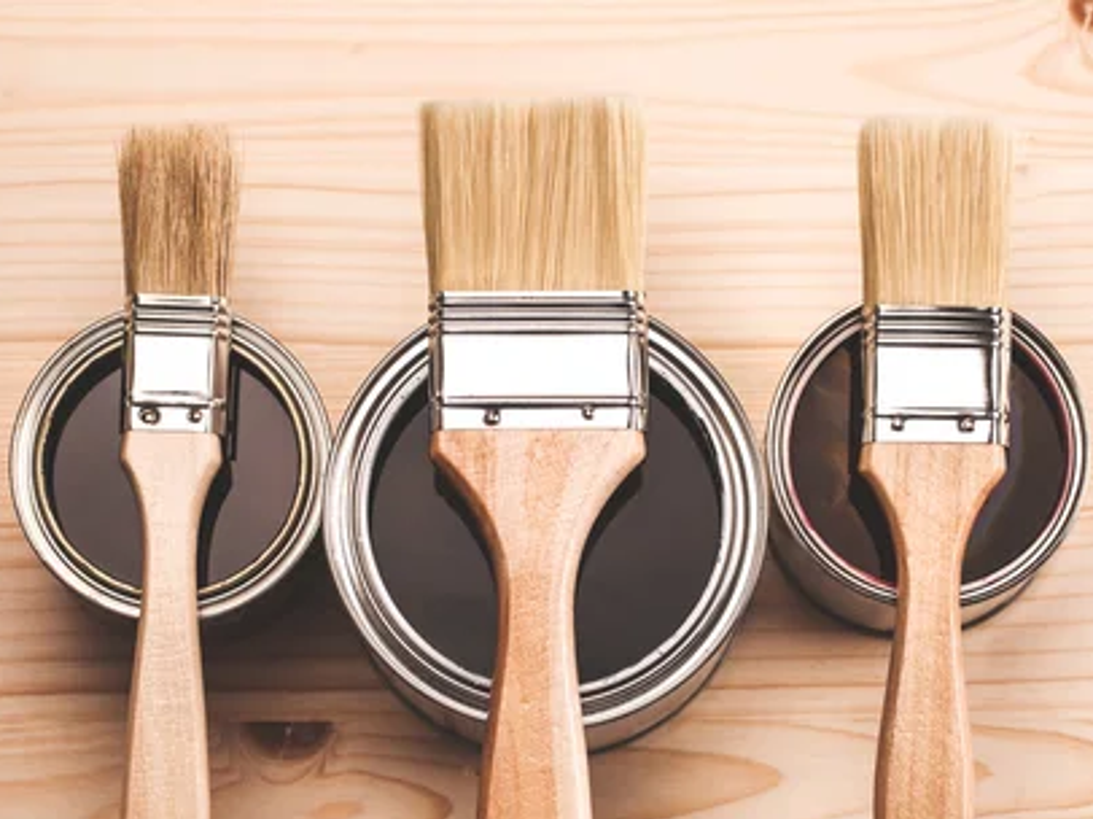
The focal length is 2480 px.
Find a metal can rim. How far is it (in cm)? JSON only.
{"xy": [615, 688], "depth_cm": 59.2}
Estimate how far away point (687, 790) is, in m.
0.638
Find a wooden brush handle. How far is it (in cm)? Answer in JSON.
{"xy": [534, 685], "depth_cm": 55.8}
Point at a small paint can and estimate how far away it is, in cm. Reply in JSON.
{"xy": [625, 564], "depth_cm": 60.3}
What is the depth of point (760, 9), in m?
0.673
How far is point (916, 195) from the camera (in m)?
0.589
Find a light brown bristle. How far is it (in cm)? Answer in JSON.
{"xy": [534, 195], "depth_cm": 57.9}
